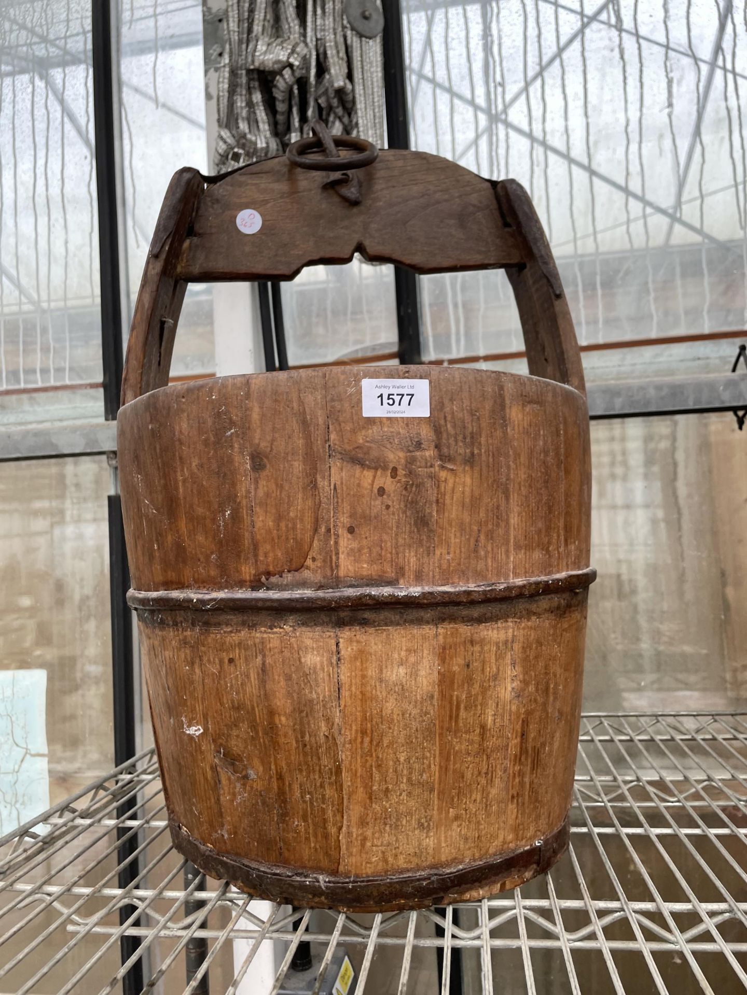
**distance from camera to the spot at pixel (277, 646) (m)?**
Roughly 0.563 m

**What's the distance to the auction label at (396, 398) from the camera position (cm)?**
Roughly 55.6 cm

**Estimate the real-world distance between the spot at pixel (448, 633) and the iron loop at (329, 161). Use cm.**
Roughly 37.1 cm

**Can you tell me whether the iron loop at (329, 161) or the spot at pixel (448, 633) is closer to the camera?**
The spot at pixel (448, 633)

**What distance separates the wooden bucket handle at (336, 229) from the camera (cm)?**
Roughly 76.5 cm

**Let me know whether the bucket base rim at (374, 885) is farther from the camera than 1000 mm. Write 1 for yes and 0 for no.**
0

